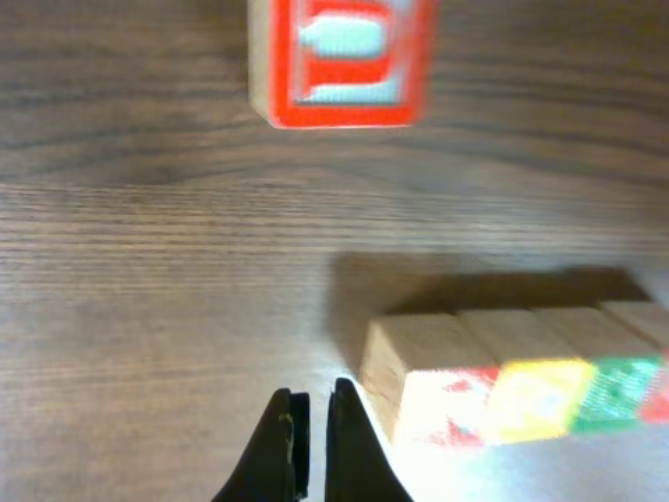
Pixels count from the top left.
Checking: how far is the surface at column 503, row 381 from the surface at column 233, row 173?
roughly 9.8cm
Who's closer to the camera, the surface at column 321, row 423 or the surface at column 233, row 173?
the surface at column 233, row 173
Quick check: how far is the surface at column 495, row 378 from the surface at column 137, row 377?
roughly 10.7cm
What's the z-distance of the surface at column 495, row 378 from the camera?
roughly 13.4cm
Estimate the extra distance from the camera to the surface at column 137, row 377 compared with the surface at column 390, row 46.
roughly 4.9cm
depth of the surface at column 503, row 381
roughly 13.6cm
